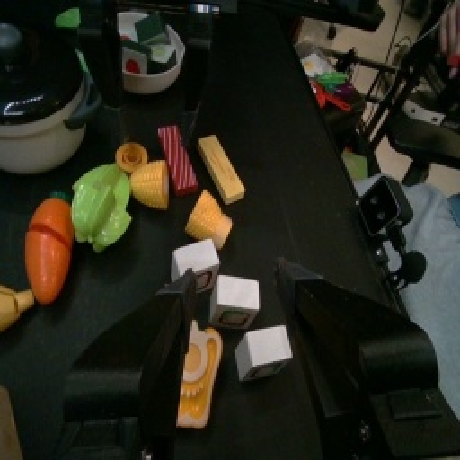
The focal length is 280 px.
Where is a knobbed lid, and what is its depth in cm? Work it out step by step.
Pixel: (40, 72)
Edge pixels: (41, 33), (41, 117)
Apparent size = 117 - 33 = 84 px
True size ≈ 7.5 cm
Distance from the camera = focal length · true size / apparent size = 280 · 7.5 / 84 = 25.0 cm
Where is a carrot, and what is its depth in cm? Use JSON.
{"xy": [51, 236], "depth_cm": 23.0}
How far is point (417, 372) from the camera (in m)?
0.072
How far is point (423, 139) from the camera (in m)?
0.680
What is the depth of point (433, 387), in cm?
7.2
